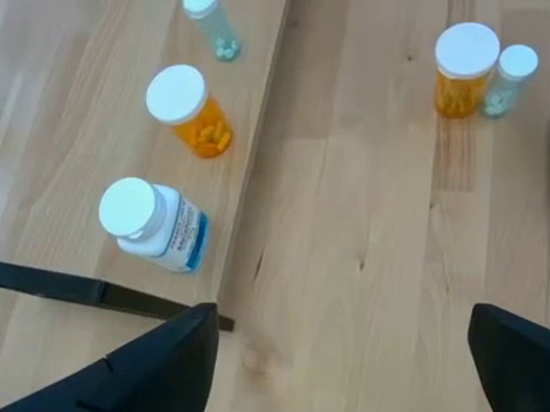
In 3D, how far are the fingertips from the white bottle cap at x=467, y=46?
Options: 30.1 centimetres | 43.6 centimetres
30.1 centimetres

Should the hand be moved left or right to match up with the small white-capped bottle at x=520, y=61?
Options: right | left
right

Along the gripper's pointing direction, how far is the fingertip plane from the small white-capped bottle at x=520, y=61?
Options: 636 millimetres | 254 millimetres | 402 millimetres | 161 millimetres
254 millimetres

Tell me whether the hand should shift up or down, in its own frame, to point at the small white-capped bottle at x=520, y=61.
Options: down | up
up

